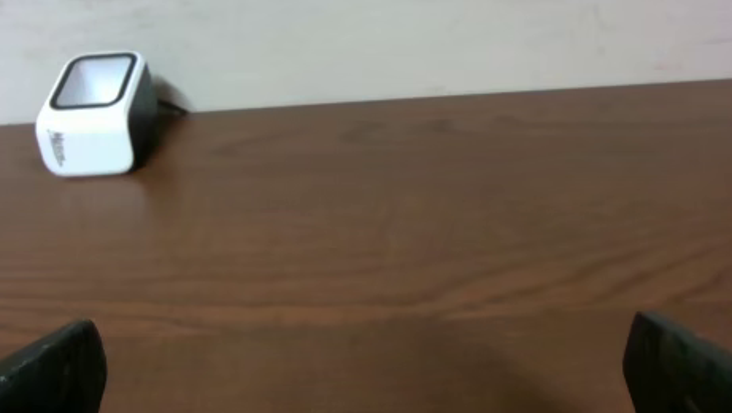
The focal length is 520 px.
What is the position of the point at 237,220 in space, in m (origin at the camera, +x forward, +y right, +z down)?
(0.420, -0.105, 0.011)

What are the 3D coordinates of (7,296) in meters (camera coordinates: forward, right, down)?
(0.358, -0.251, 0.063)

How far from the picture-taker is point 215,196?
451 millimetres

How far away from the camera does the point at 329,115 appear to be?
0.572m

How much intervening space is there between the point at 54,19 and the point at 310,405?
51.2 centimetres

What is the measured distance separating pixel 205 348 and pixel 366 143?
0.268 metres

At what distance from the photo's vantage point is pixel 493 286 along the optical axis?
33.9 centimetres

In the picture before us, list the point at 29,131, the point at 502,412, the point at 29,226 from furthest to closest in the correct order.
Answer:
the point at 29,131, the point at 29,226, the point at 502,412

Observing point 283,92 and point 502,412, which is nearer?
point 502,412

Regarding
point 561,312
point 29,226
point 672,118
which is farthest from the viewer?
point 672,118

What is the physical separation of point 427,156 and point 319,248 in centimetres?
15.8

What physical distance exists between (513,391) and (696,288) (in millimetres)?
148

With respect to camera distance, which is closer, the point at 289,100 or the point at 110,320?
the point at 110,320

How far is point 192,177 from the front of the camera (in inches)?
18.88

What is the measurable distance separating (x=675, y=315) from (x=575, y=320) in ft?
0.193

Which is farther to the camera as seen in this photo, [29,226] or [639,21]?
[639,21]

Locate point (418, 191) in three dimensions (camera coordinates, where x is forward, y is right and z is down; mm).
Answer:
(437, 44, -13)

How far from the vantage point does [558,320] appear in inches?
12.34

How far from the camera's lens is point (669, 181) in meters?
0.428

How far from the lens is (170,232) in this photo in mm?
410

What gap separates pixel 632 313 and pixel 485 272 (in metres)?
0.090

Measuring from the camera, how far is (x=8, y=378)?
0.069 metres

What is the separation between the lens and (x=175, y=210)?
17.14 inches
